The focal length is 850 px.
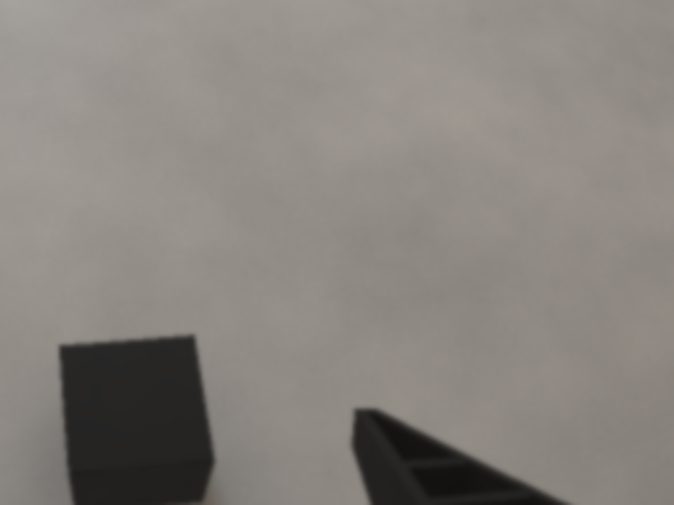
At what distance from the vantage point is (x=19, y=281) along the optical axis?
0.526ft

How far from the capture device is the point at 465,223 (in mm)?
194

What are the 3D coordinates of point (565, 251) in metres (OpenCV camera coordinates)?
(0.054, 0.000, 0.195)

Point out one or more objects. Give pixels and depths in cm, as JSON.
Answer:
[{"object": "block", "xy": [136, 424], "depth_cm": 12.6}]

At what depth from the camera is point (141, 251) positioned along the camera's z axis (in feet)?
0.561

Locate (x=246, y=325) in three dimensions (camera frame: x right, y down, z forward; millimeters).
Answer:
(-18, 14, 167)

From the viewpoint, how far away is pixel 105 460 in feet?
0.400

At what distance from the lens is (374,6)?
23.3cm

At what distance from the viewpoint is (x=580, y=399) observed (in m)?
0.173

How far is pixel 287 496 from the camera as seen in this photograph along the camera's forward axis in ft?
0.488

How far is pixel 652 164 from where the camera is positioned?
8.63 inches
